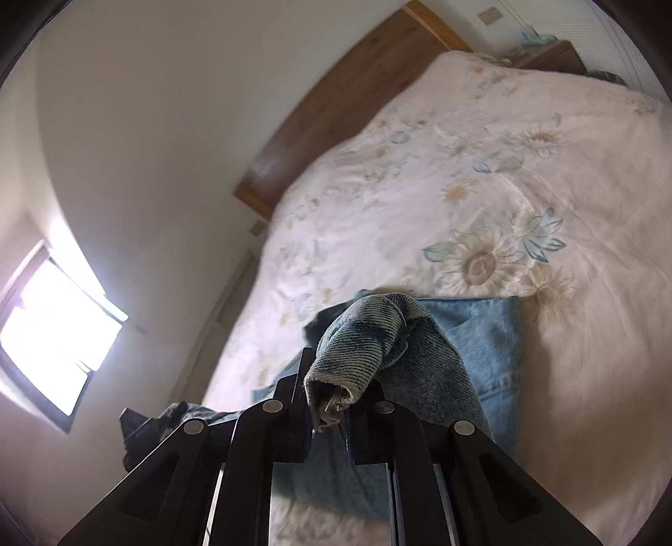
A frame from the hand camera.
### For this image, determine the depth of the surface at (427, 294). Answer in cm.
~34.4 cm

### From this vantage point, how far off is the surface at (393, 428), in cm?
~6.8 cm

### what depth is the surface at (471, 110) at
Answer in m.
~0.524 m

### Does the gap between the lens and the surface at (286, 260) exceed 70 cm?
yes

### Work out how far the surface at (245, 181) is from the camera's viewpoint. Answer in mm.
~1618 mm

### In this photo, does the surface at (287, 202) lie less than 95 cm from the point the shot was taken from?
no

